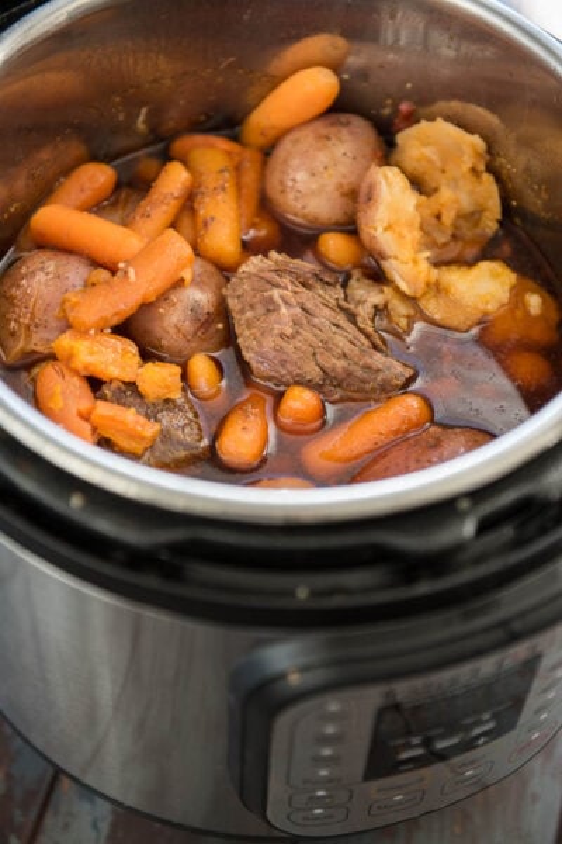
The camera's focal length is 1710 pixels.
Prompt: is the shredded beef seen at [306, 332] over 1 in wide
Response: yes

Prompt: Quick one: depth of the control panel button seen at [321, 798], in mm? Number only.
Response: 591

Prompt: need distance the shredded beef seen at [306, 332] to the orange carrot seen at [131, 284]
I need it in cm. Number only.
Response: 7.2

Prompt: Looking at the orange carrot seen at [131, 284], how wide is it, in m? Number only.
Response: 0.016

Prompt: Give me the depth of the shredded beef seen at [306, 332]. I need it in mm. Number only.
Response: 676

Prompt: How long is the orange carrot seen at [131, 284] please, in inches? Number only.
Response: 2.2

